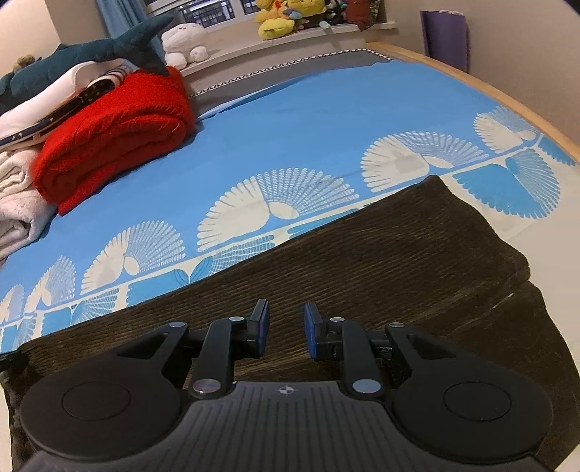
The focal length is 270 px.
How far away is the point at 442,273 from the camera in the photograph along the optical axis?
0.29 m

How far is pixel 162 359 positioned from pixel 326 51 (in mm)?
1302

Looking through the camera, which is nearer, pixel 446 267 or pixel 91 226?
pixel 446 267

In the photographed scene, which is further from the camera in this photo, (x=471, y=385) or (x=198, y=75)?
(x=198, y=75)

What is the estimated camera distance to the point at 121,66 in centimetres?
69.2

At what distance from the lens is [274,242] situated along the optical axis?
0.40 meters

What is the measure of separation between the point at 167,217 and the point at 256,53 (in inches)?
34.64

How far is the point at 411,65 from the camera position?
0.73m

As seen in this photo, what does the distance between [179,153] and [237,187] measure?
0.991 ft

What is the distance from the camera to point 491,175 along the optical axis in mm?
372

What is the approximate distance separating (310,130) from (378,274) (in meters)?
0.41

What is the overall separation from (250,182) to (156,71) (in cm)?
58.6

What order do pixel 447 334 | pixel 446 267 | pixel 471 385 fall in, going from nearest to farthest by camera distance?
1. pixel 471 385
2. pixel 447 334
3. pixel 446 267

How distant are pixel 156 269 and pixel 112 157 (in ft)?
1.53

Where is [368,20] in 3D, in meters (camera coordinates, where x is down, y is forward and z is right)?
(-0.999, 0.873, 0.371)

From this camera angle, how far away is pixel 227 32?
120.5cm

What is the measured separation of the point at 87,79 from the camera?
21.75 inches

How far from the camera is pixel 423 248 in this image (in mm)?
309

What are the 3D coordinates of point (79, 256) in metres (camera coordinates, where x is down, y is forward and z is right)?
(0.031, 0.519, -0.500)

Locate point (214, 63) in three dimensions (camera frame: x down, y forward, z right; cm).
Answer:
(-76.4, 94.5, -30.6)

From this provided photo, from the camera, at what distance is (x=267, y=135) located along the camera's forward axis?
61.3 cm

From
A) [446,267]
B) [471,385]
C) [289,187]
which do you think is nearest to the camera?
[471,385]

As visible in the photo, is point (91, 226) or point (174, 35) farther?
point (174, 35)
